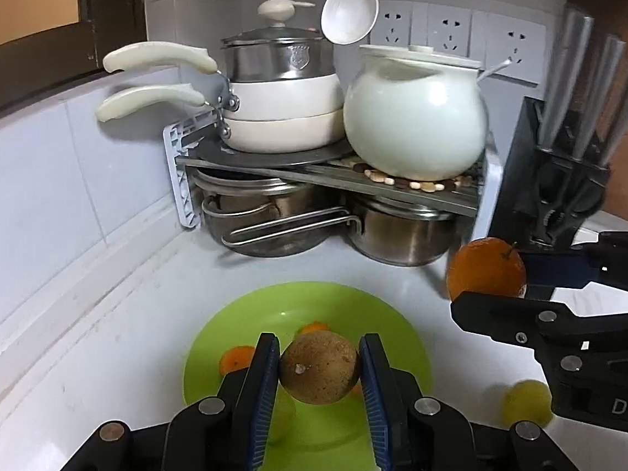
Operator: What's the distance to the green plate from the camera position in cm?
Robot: 33.7 centimetres.
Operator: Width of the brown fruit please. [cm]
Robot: 2.7 centimetres.
